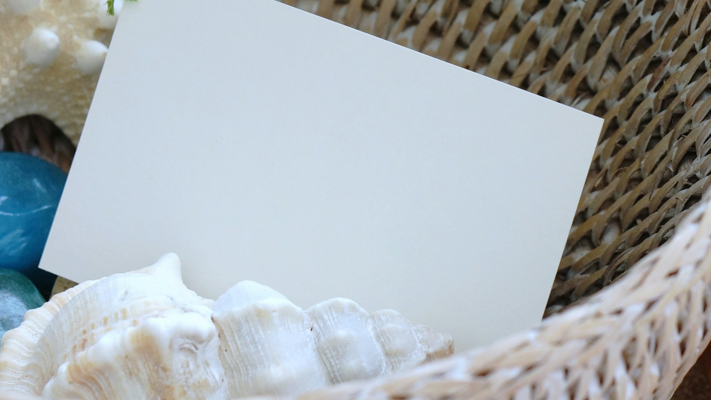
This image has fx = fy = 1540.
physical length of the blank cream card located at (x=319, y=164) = 9.0 cm.
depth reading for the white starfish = 31.0 cm.
